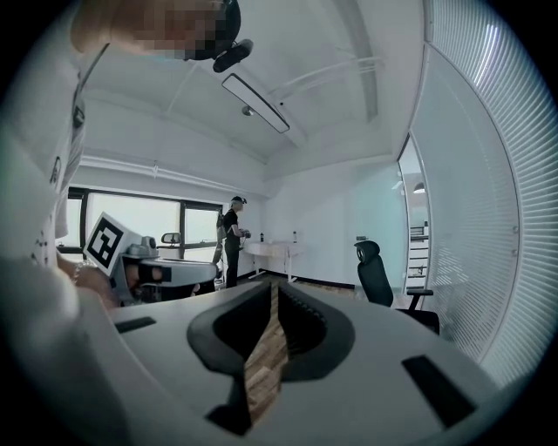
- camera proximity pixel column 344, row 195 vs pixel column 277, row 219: Pixel column 344, row 195
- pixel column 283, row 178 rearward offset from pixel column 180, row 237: 100 cm
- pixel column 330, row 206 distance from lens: 250 cm
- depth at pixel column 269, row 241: 298 cm
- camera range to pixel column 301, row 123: 244 cm
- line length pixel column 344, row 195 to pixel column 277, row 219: 162 cm
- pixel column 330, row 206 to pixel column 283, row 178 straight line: 138 cm
